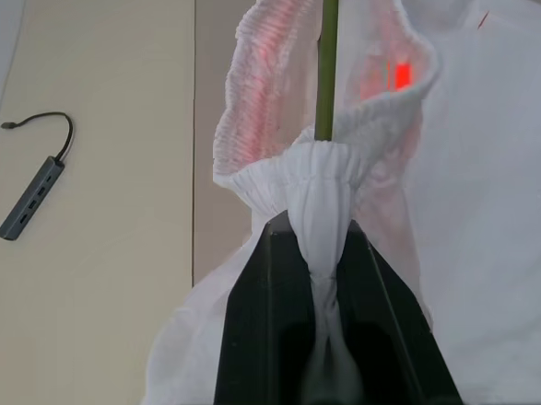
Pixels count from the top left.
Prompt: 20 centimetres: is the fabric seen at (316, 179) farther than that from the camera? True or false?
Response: False.

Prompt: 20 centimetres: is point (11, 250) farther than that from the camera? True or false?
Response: True.

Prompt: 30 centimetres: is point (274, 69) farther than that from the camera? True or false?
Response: False.

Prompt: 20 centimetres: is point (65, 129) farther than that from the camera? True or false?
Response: True.

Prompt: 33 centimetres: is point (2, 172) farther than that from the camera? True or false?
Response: True.

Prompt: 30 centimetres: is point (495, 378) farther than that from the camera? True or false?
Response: False.

